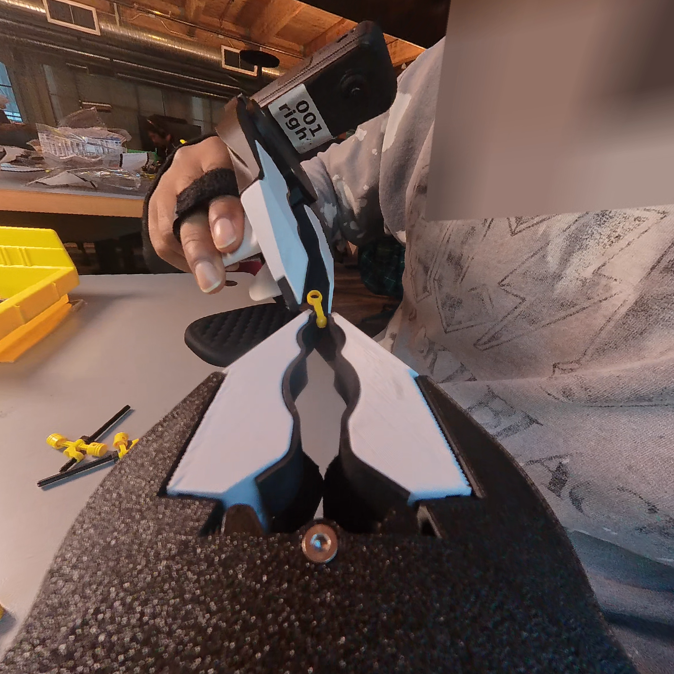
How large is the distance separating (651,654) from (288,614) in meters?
0.270

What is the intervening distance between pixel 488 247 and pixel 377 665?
214mm

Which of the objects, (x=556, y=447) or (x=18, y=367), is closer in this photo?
(x=556, y=447)

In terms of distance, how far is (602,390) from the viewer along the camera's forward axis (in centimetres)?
15.4

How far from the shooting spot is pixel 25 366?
1.039 ft

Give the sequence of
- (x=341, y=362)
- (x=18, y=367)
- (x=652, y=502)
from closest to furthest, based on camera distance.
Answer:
(x=341, y=362) < (x=652, y=502) < (x=18, y=367)

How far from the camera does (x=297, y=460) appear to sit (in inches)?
2.80

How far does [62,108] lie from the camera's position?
4.623m

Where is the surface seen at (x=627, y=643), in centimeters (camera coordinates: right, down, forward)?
(16.7, 17.8, 17.7)

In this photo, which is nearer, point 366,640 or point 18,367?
point 366,640

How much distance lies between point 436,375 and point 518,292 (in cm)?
9.6

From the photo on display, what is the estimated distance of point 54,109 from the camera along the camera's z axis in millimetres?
4557

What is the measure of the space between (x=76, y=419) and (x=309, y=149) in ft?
0.987

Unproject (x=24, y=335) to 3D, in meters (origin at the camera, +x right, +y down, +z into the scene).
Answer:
(-0.373, -0.001, 0.354)

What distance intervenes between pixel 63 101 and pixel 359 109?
6.868 m

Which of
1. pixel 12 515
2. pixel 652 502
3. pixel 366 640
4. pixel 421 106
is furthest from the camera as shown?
pixel 421 106

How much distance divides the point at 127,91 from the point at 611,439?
7.021 m

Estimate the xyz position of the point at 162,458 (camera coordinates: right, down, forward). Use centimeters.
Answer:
(-4.0, 2.8, 6.8)

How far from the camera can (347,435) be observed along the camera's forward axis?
0.076m

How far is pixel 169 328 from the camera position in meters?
0.428

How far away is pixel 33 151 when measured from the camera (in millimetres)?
568

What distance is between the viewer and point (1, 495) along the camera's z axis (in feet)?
0.643
